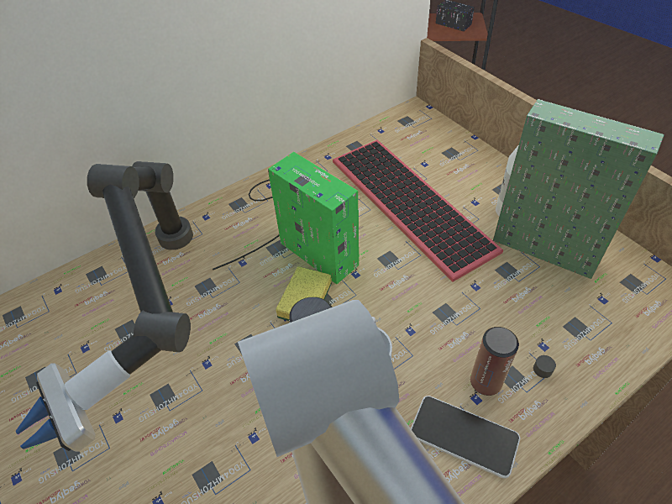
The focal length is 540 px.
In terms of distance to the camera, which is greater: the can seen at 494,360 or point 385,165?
Point 385,165
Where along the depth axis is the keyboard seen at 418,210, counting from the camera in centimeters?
115.1 cm
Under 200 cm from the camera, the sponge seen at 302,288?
Yes
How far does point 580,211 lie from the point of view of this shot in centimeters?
94.3 cm
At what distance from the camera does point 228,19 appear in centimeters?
99.9 cm
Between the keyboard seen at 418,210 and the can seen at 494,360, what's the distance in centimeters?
43.4 cm
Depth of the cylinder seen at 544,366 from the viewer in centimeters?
89.6 cm
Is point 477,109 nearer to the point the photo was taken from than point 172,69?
No
